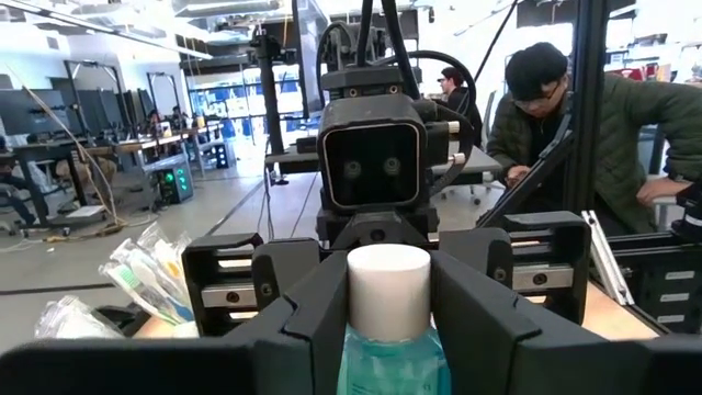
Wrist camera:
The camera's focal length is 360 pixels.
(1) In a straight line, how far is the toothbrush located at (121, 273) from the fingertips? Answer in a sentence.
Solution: The distance separating the toothbrush located at (121, 273) from the fingertips is 35.1 centimetres.
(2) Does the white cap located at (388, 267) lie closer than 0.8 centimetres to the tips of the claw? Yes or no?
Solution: no
